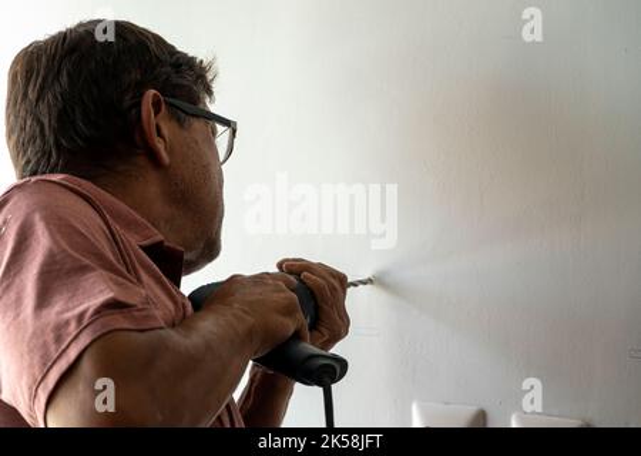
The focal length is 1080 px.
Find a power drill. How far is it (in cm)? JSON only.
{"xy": [294, 348], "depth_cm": 113.8}
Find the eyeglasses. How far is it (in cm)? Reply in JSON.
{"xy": [217, 121], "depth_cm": 126.4}
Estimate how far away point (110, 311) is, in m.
0.92
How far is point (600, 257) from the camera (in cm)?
134.0
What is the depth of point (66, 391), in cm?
89.7
